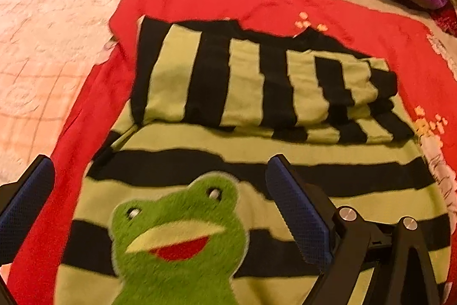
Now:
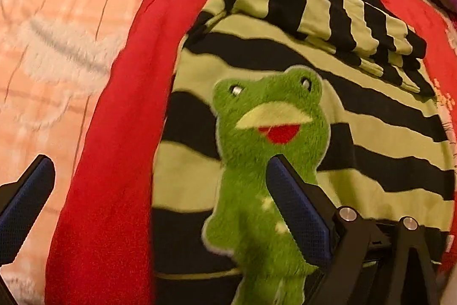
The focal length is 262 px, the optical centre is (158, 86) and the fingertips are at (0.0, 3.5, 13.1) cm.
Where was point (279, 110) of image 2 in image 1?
[176, 229]
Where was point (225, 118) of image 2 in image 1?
[119, 242]
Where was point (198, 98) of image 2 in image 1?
[95, 224]
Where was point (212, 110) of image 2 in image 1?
[109, 234]
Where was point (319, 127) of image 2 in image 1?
[232, 236]
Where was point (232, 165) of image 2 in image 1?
[129, 281]
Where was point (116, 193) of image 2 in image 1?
[33, 299]
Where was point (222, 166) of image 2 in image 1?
[121, 282]
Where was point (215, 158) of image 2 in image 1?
[113, 275]
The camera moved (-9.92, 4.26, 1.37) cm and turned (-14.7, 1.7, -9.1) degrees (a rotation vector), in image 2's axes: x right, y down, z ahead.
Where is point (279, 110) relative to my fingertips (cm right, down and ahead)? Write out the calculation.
Same point in image 1: (176, 229)
Lens distortion: too large to triangulate
Estimated depth ≈ 18.5 cm
Right of the camera ≈ 9.2 cm
Down from the camera ≈ 1.8 cm
Offset = (right, down, depth) - fingertips = (9.2, 1.8, 18.5) - (0.0, 3.5, 13.1) = (9.2, -1.7, 5.4) cm
Is that point where the fingertips would close? no
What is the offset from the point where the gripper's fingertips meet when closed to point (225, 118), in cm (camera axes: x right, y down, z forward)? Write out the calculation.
Same point in image 1: (119, 242)
Lens distortion: too large to triangulate
Estimated depth ≈ 18.4 cm
Right of the camera = (x - centre x) · depth / focal length = (225 - 158) · 18.4 / 262 = 4.7 cm
Down from the camera = (y - centre y) · depth / focal length = (118 - 86) · 18.4 / 262 = 2.2 cm
Offset = (right, down, depth) - fingertips = (4.7, 2.2, 18.4) - (0.0, 3.5, 13.1) = (4.7, -1.3, 5.3) cm
Is that point where the fingertips would close? no
